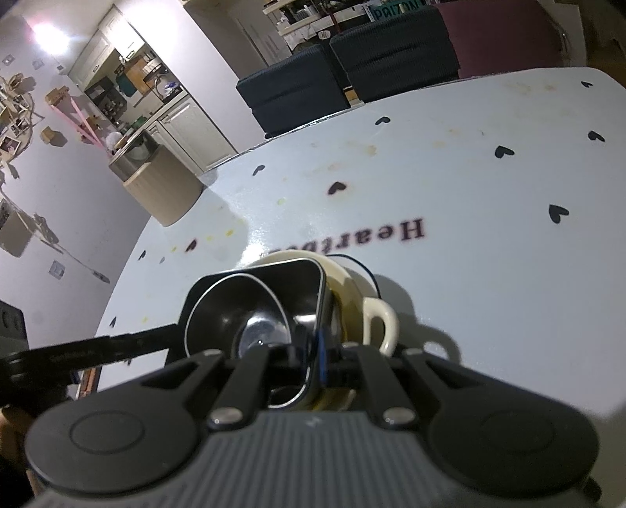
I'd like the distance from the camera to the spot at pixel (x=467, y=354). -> About 200 mm.
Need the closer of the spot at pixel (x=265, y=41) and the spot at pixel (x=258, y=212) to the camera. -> The spot at pixel (x=258, y=212).
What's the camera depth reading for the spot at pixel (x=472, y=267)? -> About 237 mm.
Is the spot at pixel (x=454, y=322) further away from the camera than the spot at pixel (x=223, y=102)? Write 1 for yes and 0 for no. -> 0
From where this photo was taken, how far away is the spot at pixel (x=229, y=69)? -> About 1649 mm.
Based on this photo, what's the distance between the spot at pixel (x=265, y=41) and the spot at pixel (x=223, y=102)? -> About 633 mm.
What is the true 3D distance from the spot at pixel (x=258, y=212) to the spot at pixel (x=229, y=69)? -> About 1839 mm.
